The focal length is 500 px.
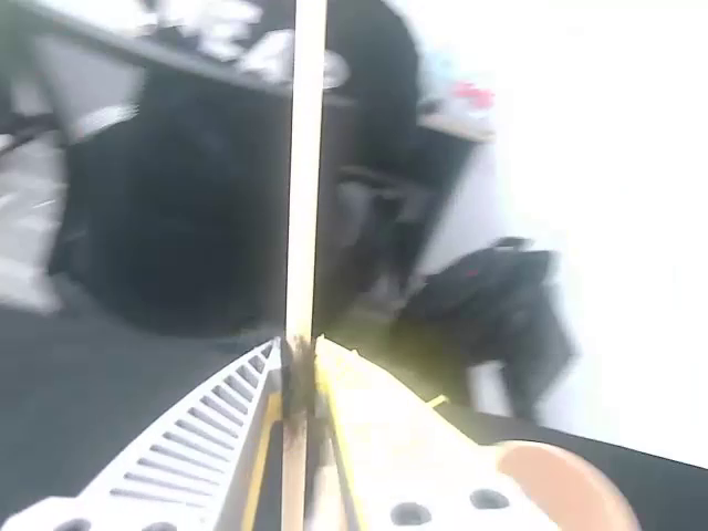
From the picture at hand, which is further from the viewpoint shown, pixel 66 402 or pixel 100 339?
pixel 100 339

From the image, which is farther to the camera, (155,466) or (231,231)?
(231,231)

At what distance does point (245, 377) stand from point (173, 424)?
2.1 cm

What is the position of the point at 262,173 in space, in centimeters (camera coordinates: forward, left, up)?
(69.8, 10.9, 11.8)

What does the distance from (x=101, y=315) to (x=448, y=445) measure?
793 millimetres

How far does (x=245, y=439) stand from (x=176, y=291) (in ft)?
2.347

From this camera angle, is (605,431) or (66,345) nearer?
(66,345)

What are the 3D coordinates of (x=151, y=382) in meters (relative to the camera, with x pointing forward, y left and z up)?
(0.479, 0.180, -0.117)

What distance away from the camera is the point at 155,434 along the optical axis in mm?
88

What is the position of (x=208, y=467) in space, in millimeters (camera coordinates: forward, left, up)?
(82, 21, -34)

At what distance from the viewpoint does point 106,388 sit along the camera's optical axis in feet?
1.509

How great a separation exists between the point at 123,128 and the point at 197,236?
0.172 m

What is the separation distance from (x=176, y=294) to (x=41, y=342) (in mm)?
287

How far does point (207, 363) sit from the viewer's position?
0.515m

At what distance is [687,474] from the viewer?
0.561 meters

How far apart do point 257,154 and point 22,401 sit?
0.400 metres

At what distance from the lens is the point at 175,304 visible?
0.772m

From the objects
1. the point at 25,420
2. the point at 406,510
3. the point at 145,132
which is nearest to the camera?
the point at 406,510

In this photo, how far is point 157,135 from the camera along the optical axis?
26.29 inches

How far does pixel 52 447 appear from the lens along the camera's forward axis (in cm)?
40.2

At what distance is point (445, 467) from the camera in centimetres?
8.1

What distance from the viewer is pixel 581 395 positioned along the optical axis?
0.708 meters

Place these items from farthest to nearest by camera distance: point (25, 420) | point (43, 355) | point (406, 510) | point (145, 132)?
point (145, 132)
point (43, 355)
point (25, 420)
point (406, 510)
